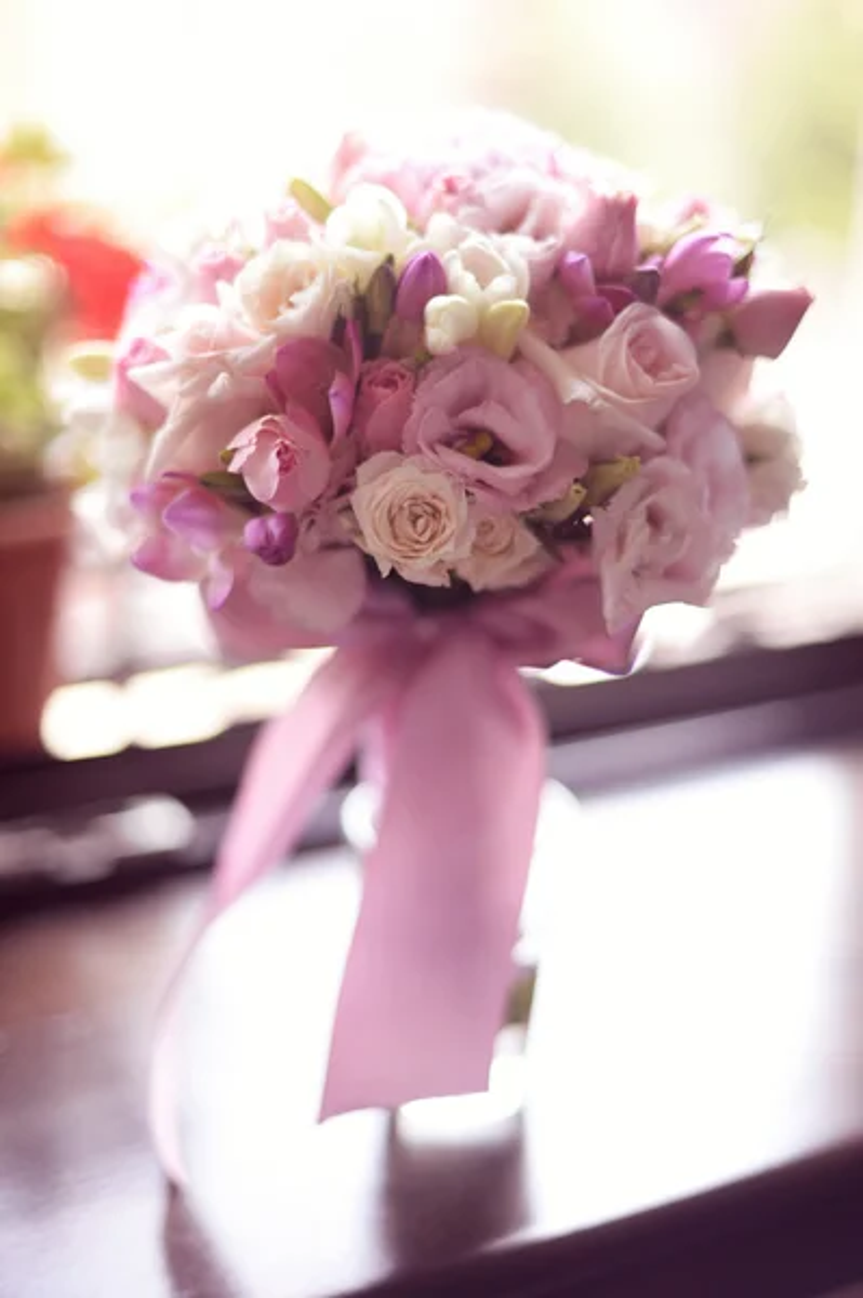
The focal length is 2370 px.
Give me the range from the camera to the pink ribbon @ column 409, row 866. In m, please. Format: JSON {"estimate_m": 0.763}
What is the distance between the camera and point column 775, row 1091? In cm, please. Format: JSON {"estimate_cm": 81.5}
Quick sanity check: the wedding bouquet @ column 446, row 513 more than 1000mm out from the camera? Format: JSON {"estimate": false}
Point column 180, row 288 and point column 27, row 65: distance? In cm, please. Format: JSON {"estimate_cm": 25.0}
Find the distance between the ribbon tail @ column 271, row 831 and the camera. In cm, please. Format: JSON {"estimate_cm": 78.5}
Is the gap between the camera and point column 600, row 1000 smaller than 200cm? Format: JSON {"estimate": true}
